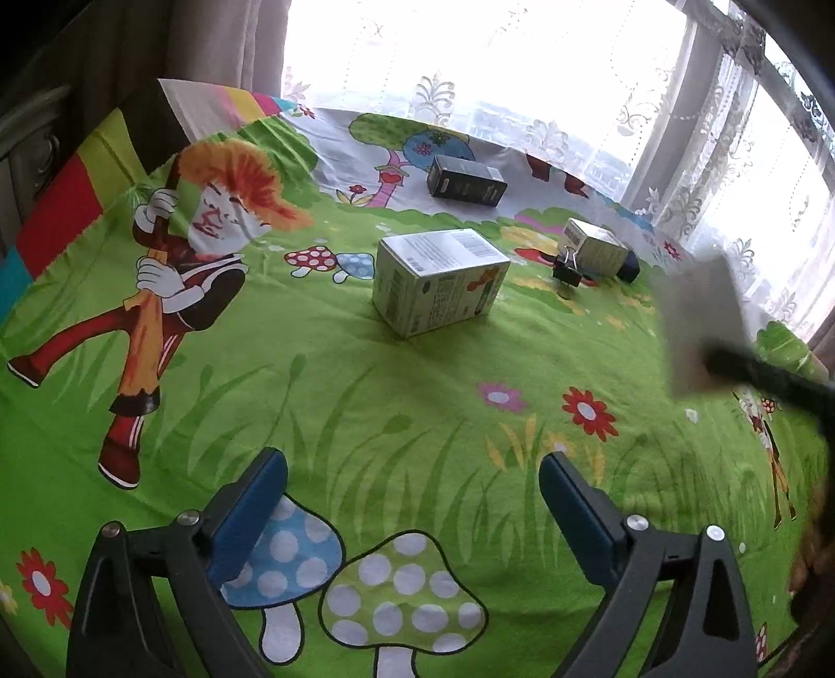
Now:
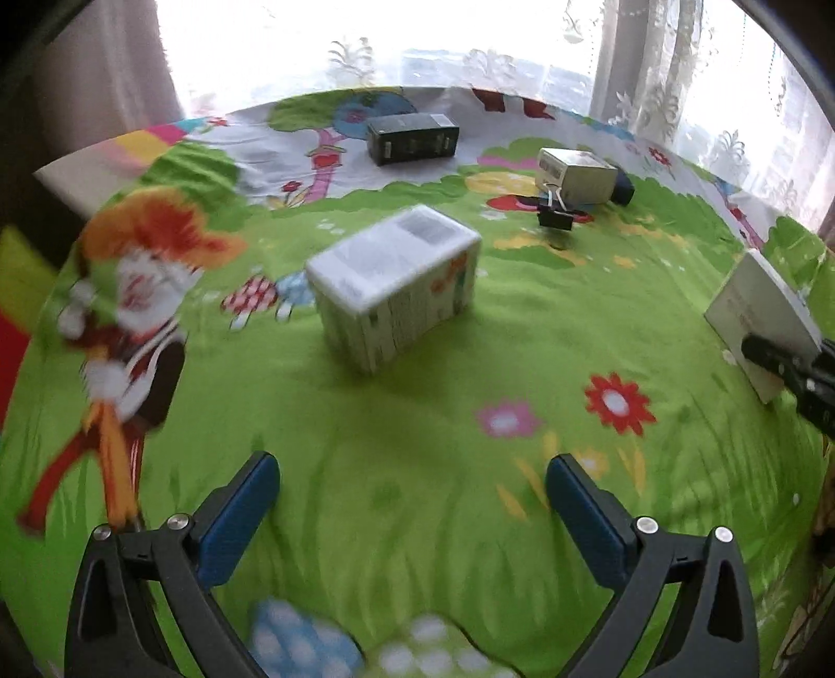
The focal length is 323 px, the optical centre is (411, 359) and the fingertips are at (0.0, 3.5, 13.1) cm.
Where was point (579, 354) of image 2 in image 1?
[564, 371]
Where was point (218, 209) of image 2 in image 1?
[293, 185]
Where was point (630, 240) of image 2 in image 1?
[625, 308]
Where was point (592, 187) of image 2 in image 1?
[603, 259]
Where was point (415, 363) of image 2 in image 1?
[439, 339]
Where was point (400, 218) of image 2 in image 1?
[454, 233]
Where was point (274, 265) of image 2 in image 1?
[336, 242]
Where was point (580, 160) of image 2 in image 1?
[599, 235]
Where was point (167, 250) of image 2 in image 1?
[244, 199]
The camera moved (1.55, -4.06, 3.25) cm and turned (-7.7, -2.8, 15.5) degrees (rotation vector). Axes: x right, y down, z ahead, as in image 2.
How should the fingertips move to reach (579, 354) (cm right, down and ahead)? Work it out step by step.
Match in image 1: (564, 371)
Lens distortion: large, but it has little effect on this depth
Without the rotation = (564, 371) rotated by (7.7, 2.8, -15.5) degrees = (577, 283)
Shift in y = 283 − 354 = -71 px
Pixels from centre = 283 − 359 = -76 px
Depth = (focal length × move down − pixels from centre × move ahead) ÷ shift = (323 × (-4.06) − (-76) × 3.25) ÷ (-71) = (-1311.38 − (-247)) ÷ (-71) = -1064.38 ÷ (-71) = 15.0 cm
Right of the camera ≈ 8.7 cm
Down from the camera ≈ -0.2 cm
Offset = (right, down, depth) − fingertips = (8.7, -0.2, 15.0) − (0.0, 3.5, 13.1) = (8.7, -3.7, 1.9) cm
Between the fingers? no
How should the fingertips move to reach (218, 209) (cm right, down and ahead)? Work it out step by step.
Match in image 1: (293, 185)
Lens distortion: too large to triangulate
Depth by eye ≈ 21.2 cm
Right of the camera ≈ -16.1 cm
Down from the camera ≈ -12.5 cm
Offset = (right, down, depth) − fingertips = (-16.1, -12.5, 21.2) − (0.0, 3.5, 13.1) = (-16.1, -16.0, 8.1) cm
Between the fingers? no
